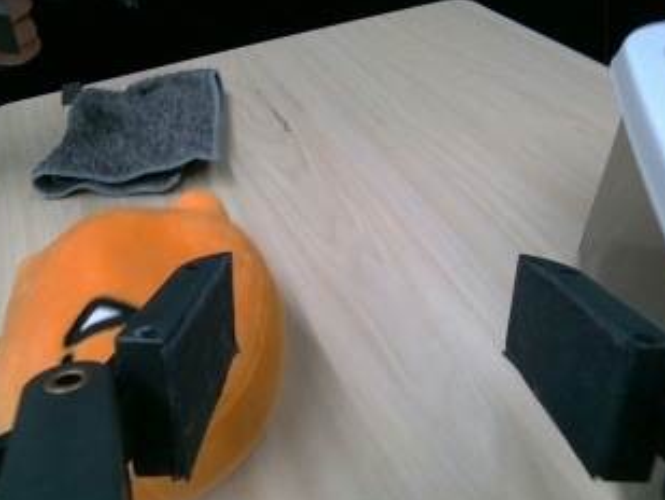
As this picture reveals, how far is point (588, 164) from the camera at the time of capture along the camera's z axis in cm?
37.6

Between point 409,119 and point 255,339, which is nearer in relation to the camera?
point 255,339

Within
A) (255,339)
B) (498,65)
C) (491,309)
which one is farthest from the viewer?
(498,65)

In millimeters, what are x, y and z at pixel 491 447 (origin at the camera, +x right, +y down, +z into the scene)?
(77, 95, 226)

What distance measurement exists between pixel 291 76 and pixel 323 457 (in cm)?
39.9

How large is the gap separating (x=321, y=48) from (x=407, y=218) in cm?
30.3

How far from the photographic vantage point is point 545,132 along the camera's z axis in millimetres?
409

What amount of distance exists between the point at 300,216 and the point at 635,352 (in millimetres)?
290

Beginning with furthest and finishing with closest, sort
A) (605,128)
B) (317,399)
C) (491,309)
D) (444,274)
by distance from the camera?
1. (605,128)
2. (444,274)
3. (491,309)
4. (317,399)

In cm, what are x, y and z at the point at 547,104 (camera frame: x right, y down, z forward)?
(20.3, -13.7, 44.2)

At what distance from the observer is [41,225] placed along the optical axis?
351mm

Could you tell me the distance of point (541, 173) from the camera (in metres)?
0.370

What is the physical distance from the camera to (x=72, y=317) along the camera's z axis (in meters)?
0.165

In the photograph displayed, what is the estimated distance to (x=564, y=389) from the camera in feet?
0.268

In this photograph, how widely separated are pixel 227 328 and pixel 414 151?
0.333m

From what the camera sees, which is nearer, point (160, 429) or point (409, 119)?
point (160, 429)

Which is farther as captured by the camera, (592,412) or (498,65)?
(498,65)

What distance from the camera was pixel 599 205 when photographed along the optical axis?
27.0 centimetres

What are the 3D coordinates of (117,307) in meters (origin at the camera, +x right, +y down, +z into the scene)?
(-0.077, 0.020, 0.165)

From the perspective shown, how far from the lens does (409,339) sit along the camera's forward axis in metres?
0.269

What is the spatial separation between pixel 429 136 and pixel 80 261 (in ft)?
1.023

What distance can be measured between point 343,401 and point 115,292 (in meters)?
0.131

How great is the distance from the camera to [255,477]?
220 millimetres
